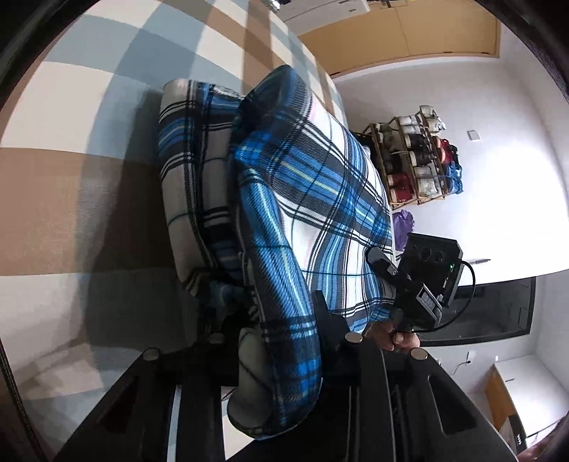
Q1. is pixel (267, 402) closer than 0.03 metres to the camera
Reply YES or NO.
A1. NO

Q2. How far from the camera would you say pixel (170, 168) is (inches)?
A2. Looks like 4.0 inches.

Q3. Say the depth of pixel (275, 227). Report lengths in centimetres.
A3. Depth: 8.8 centimetres.

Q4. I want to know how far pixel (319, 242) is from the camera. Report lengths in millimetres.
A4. It's 155 millimetres away.

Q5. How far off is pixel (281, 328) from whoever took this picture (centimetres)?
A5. 7.6 centimetres, roughly.

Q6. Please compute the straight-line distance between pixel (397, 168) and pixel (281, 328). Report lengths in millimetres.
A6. Around 1595 millimetres.

